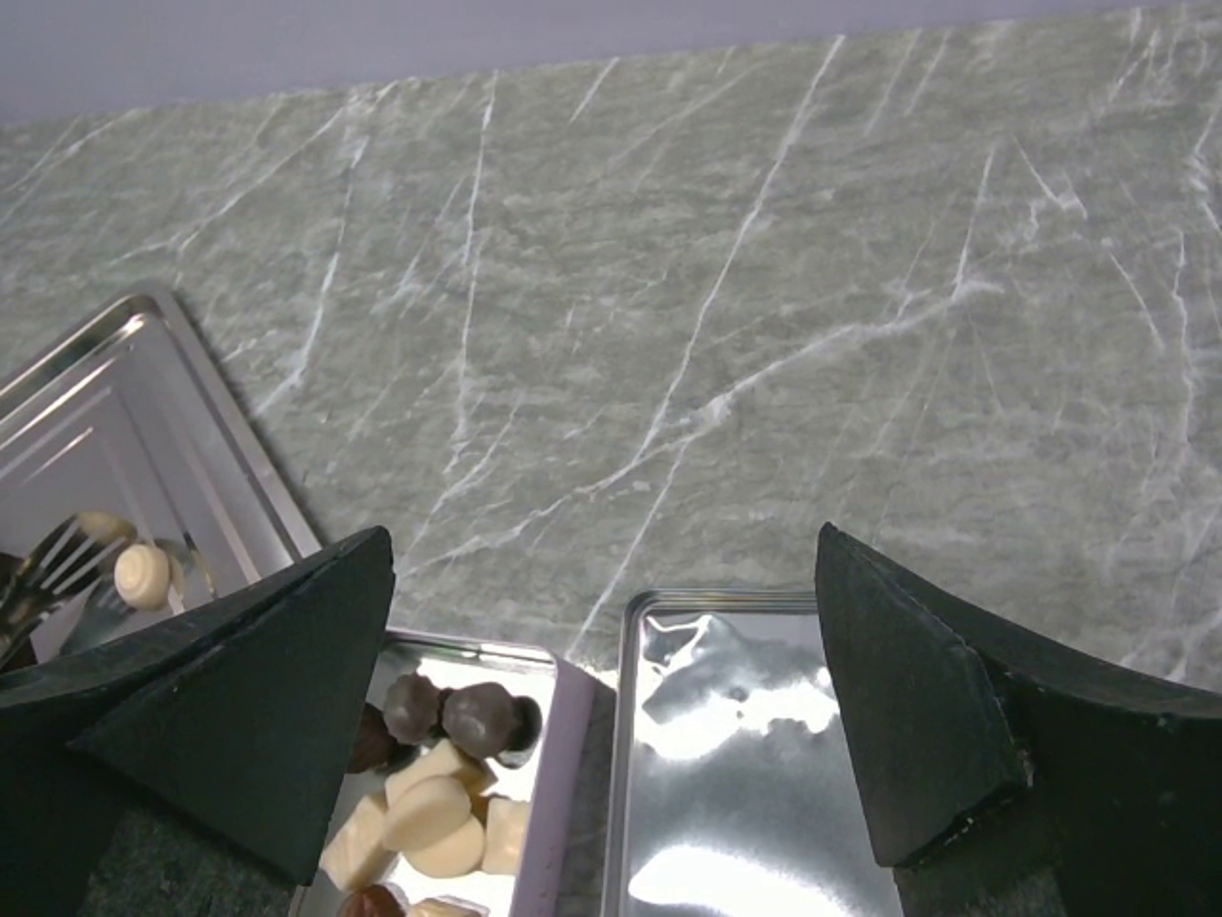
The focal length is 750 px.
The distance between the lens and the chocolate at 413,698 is 13 inches.
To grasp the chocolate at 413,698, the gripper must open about 1 inch.
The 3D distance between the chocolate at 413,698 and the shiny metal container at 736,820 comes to 6 inches.
